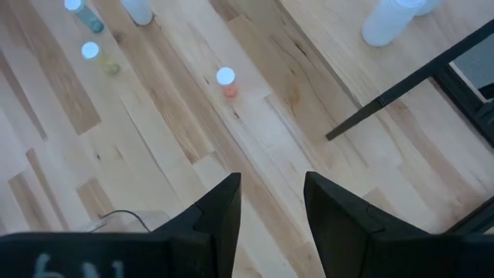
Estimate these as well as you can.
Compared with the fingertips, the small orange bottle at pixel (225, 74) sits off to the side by 4.4cm left.
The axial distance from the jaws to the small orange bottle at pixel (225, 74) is 27.0cm.
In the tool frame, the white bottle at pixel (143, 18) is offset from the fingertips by 19.2cm left, 10.1cm up and 37.5cm forward.
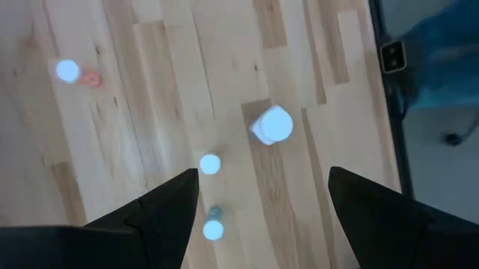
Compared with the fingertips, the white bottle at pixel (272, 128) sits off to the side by 2.6cm right.
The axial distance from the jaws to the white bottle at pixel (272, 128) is 18.3cm.
